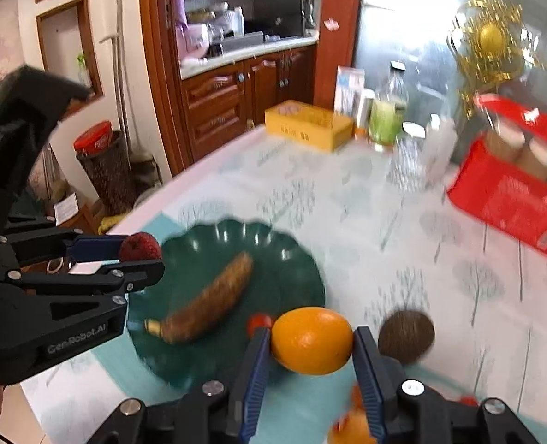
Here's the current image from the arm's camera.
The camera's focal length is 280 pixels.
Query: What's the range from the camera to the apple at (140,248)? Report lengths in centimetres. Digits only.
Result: 18.0
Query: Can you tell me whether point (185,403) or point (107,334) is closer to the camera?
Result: point (185,403)
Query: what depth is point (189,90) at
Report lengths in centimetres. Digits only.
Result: 123.9
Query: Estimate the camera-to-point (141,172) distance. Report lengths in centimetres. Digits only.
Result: 141.6
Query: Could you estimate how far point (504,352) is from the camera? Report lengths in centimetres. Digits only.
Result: 24.9
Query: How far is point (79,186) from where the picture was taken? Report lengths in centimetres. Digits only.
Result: 128.4
